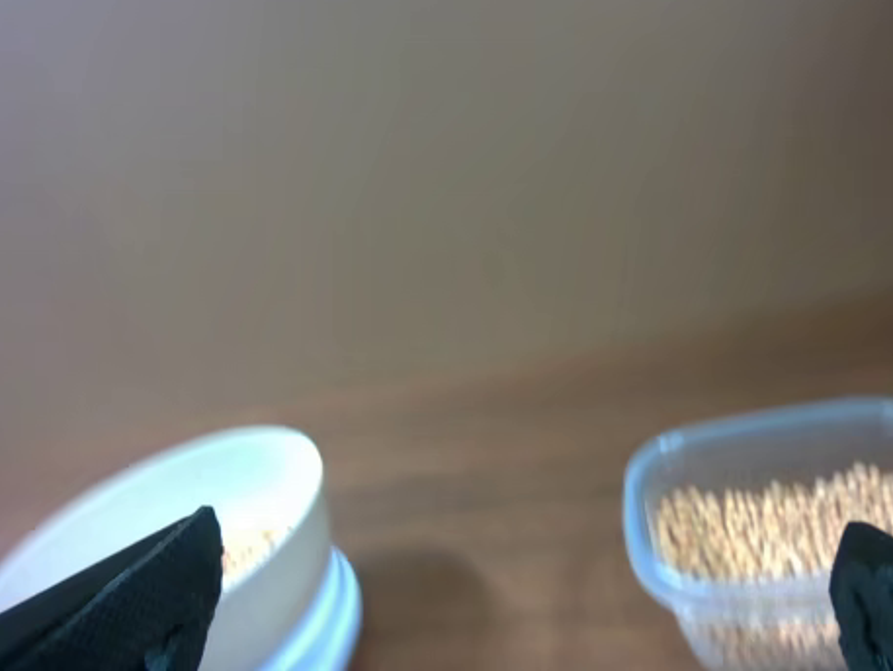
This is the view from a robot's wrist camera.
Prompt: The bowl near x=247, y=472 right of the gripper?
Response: no

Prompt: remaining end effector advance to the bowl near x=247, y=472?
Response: 248 mm

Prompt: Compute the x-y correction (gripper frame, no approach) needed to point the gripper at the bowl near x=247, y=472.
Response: 179 mm to the left and 182 mm down

